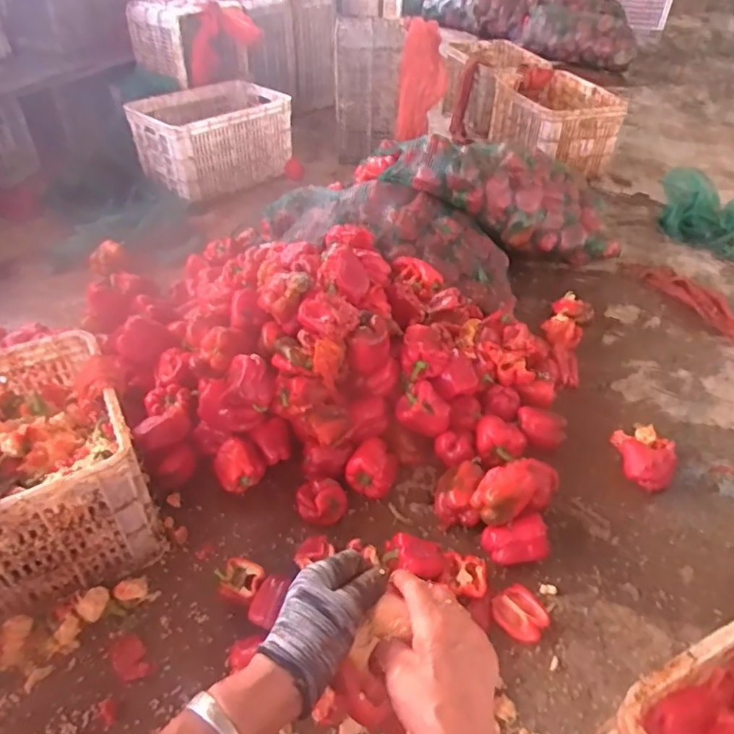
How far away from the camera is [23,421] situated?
0.900m

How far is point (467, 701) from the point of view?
0.366 m

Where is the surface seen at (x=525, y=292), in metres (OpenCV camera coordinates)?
(0.515, -0.240, 1.794)

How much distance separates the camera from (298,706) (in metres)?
0.390

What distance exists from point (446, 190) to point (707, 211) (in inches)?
43.15

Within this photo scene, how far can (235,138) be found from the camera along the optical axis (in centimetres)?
211.0

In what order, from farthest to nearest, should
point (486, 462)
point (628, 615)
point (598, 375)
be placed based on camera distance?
point (598, 375)
point (486, 462)
point (628, 615)

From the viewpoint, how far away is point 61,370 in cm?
103.6

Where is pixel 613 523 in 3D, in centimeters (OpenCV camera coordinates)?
(49.1, 31.1, 110.1)

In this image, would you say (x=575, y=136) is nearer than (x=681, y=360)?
No

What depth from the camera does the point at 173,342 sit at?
129.9 cm

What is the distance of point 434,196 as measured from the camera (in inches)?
64.83

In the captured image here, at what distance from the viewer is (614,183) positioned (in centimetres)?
238.7

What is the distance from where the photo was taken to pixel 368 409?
1.156 metres

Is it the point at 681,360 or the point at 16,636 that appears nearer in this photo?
the point at 16,636

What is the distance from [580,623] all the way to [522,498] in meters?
0.224

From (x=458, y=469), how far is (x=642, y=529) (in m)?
0.387

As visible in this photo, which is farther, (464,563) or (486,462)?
(486,462)

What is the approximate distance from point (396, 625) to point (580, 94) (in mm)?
2724

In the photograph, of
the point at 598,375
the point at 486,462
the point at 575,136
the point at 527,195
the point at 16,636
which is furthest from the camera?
the point at 575,136

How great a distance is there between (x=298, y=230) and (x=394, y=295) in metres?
0.530

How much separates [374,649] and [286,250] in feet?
3.852

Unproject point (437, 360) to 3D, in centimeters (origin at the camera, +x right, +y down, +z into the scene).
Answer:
(15.2, -1.5, 119.7)
